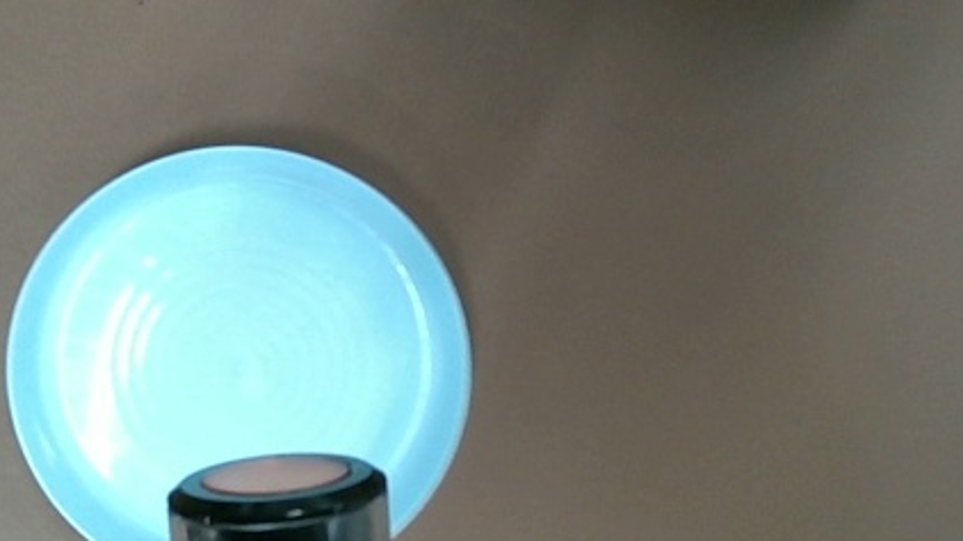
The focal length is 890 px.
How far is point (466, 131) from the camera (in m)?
0.368
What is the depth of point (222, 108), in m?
0.357
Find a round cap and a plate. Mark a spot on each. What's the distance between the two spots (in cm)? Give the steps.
Round cap: at (274, 526), depth ~ 13.1 cm
Plate: at (238, 354), depth ~ 36.9 cm
Offset in the image plane ~ 4.1 cm
Depth offset = 36.9 - 13.1 = 23.8 cm
Total distance = sqrt(offset in the image plane**2 + depth offset**2) = sqrt(4.1**2 + 23.8**2) = 24.2 cm
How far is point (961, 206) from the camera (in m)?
0.397
